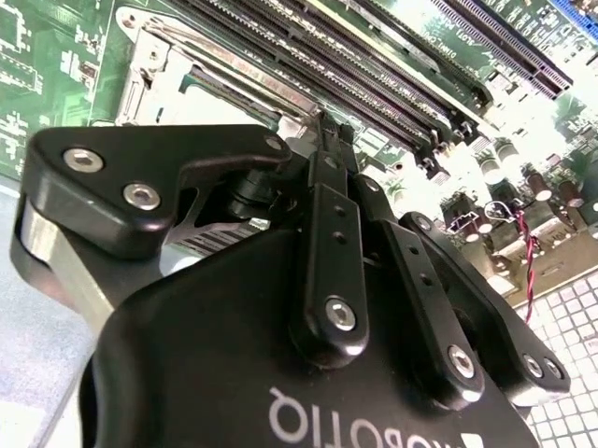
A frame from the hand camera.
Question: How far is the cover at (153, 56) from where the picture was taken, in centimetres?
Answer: 14.1 cm

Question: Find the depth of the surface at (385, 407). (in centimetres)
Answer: 6.8 cm

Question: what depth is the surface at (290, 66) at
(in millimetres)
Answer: 143 mm

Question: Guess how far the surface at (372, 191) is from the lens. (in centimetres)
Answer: 13.2 cm

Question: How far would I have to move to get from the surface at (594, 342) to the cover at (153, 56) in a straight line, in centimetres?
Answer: 21.2 cm

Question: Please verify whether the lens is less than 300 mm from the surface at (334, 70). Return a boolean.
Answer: True

